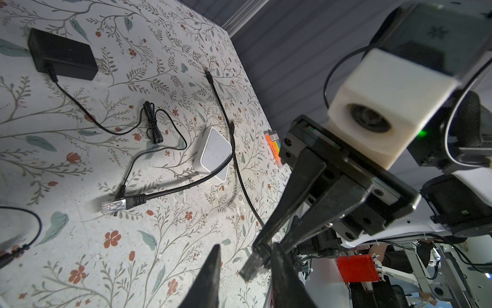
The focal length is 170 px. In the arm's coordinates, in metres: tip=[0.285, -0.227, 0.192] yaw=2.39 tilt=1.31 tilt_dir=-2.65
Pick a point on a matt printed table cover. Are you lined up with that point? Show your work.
Matt printed table cover: pixel (79, 159)
Where the gripper would land if it went straight down: (113, 280)
Error right in the image ≈ -0.080 m
Error up in the image ≈ 0.099 m
Image right, in the arm's axes = (cos(yaw), sin(yaw)) = (cos(2.39), sin(2.39)) = (-0.731, 0.683)
Image up, in the arm's axes = (-sin(yaw), cos(yaw)) = (-0.683, -0.731)
Move = error right × image right + error up × image up = -0.080 × (-0.731, 0.683) + 0.099 × (-0.683, -0.731) = (-0.009, -0.127) m
Target = tip + move = (0.285, -0.227) + (-0.009, -0.127) = (0.276, -0.354) m
Distance to move = √((-0.009)² + (-0.127)²) = 0.127 m
Lined up (within 0.02 m)? 0.127 ≥ 0.02, so no
